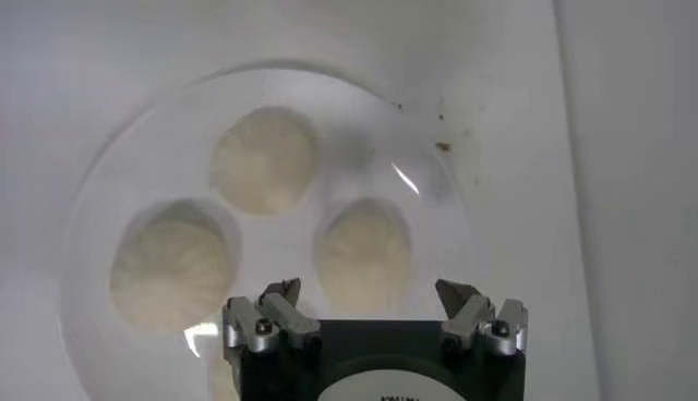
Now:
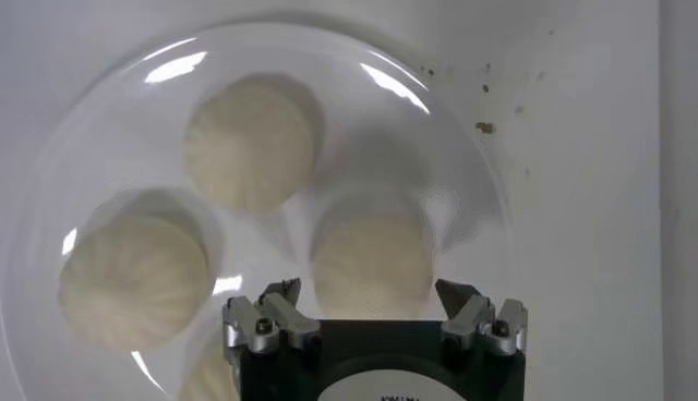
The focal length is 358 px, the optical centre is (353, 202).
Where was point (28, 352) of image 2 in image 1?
[79, 339]
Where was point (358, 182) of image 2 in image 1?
[348, 191]
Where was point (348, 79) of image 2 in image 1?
[338, 110]
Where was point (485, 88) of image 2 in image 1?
[441, 117]
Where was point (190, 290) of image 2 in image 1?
[220, 278]
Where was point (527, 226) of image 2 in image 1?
[481, 222]
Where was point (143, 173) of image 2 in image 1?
[174, 187]
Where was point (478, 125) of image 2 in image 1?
[438, 145]
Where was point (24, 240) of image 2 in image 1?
[78, 242]
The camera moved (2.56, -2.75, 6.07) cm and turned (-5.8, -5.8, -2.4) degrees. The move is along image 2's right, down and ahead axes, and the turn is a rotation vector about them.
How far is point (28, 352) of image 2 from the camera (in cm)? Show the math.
Match in image 1: (79, 339)
Lens distortion: small
Without the rotation = (79, 339) rotated by (5.8, 5.8, 2.4) degrees = (135, 282)
Disparity in x = 135 − 28 = 107 px
Pixels from centre = 135 − 353 = -218 px
Depth = (focal length × move right − pixels from centre × move ahead) / disparity = (358 × 2.56 − (-218) × 6.07) / 107 = (916.48 − (-1323.26)) / 107 = 2239.74 / 107 = 20.9 cm
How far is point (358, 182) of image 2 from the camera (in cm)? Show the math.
Match in image 1: (348, 191)
Lens distortion: small
Without the rotation = (348, 191) rotated by (5.8, 5.8, 2.4) degrees = (386, 155)
Disparity in x = 386 − 358 = 28 px
Pixels from centre = 386 − 353 = 33 px
Depth = (focal length × move right − pixels from centre × move ahead) / disparity = (358 × 2.56 − 33 × 6.07) / 28 = (916.48 − 200.31) / 28 = 716.17 / 28 = 25.6 cm
